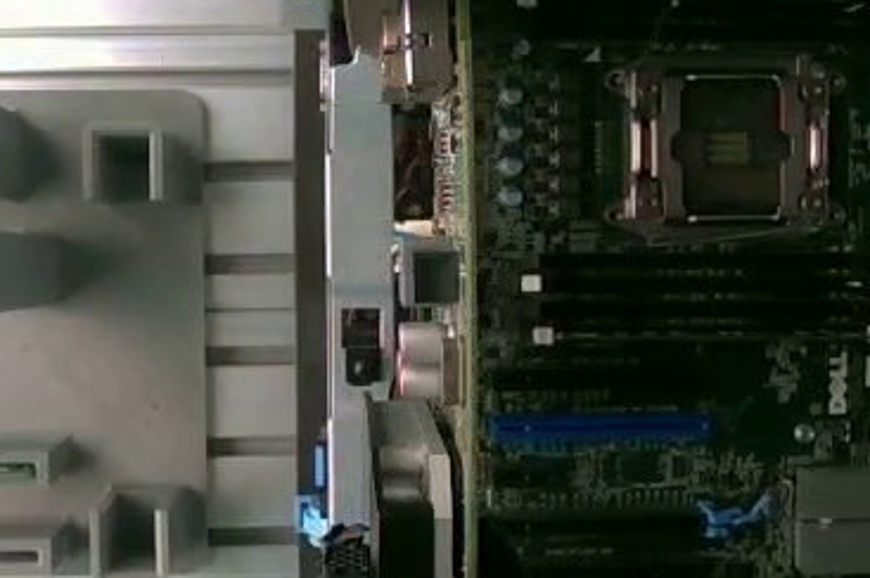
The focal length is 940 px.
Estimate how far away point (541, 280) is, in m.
0.38
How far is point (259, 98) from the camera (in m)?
0.40
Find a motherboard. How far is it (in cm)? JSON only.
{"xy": [764, 164], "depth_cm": 38.7}
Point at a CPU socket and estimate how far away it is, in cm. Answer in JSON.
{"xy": [726, 133], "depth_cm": 38.6}
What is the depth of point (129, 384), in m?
0.40
